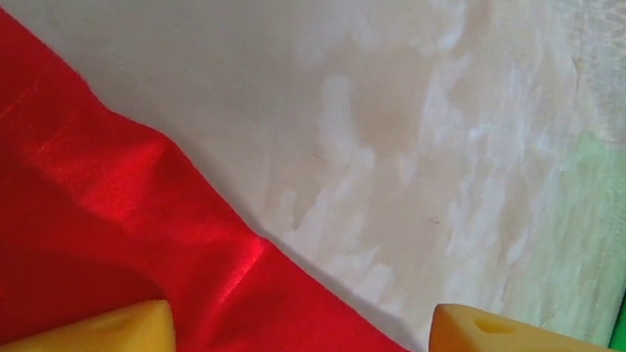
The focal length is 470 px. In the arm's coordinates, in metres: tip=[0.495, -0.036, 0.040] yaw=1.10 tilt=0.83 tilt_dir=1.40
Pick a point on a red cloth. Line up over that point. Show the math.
Red cloth: at (46, 212)
Going straight down, the gripper lands at: (240, 291)
Error right in the picture ~ -0.038 m
Error up in the picture ~ 0.029 m
Picture right, in the arm's axes = (cos(yaw), sin(yaw)) = (cos(1.10), sin(1.10)) = (0.454, 0.891)
Picture up, in the arm's axes = (-sin(yaw), cos(yaw)) = (-0.891, 0.454)
Move = error right * picture right + error up * picture up = -0.038 * (0.454, 0.891) + 0.029 * (-0.891, 0.454) = (-0.043, -0.021) m
Goal = tip + move = (0.495, -0.036) + (-0.043, -0.021) = (0.452, -0.057) m
Length of the move = sqrt((-0.043)**2 + (-0.021)**2) = 0.048 m
Lined up already (within 0.02 m)? 0.048 >= 0.02, so no
